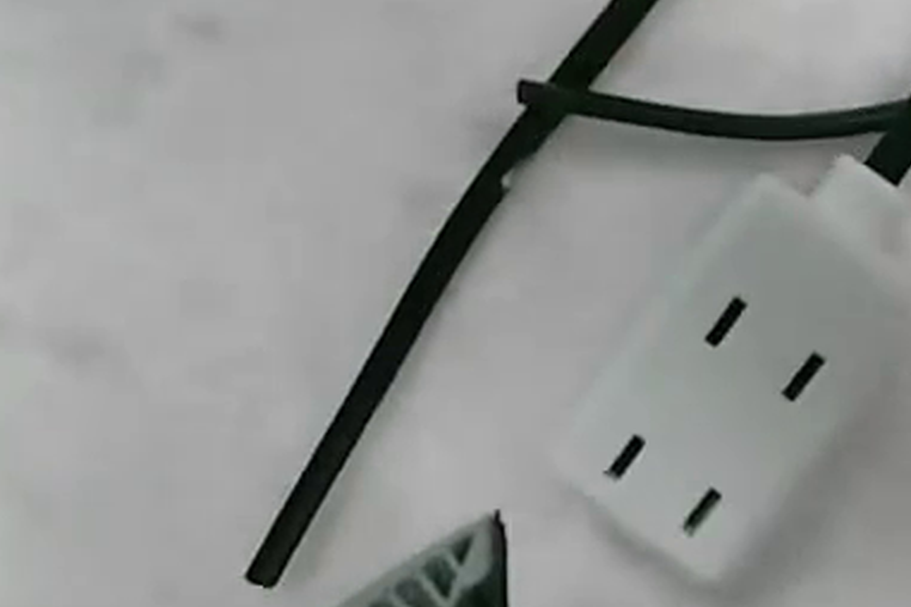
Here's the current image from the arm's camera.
**The white two-prong plug seen at [778, 330] is how far from the camera? A rough figure will do.**
That's 16cm.

**The white two-prong plug seen at [778, 330] — how long is it? A rough figure will do.**
I'd say 6cm.

**the white two-prong plug seen at [778, 330] how wide
A rough figure will do.**
Around 3cm across.

